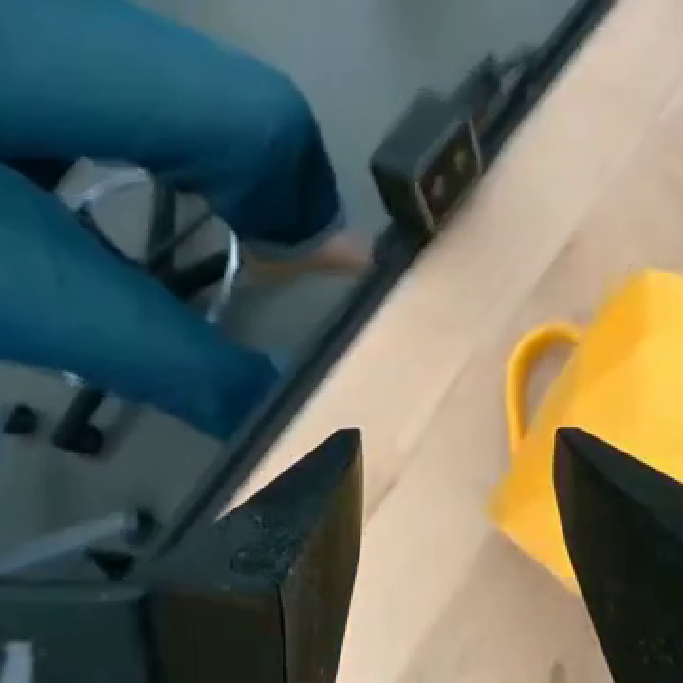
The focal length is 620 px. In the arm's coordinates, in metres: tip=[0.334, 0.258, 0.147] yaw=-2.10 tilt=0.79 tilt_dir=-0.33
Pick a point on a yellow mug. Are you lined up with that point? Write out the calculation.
Yellow mug: at (678, 427)
Going straight down, the gripper lands at: (506, 522)
Gap right in the picture ≈ 0.051 m
Gap up in the picture ≈ 0.023 m
Picture right, in the arm's axes = (cos(yaw), sin(yaw)) = (cos(-2.10), sin(-2.10)) = (-0.505, -0.863)
Picture up, in the arm's axes = (-sin(yaw), cos(yaw)) = (0.863, -0.505)
Move = gap right × picture right + gap up × picture up = 0.051 × (-0.505, -0.863) + 0.023 × (0.863, -0.505) = (-0.006, -0.056) m
New position = tip + move = (0.334, 0.258) + (-0.006, -0.056) = (0.328, 0.202) m
Distance to move = √((-0.006)² + (-0.056)²) = 0.056 m
Lined up (within 0.02 m)? 0.056 ≥ 0.02, so no
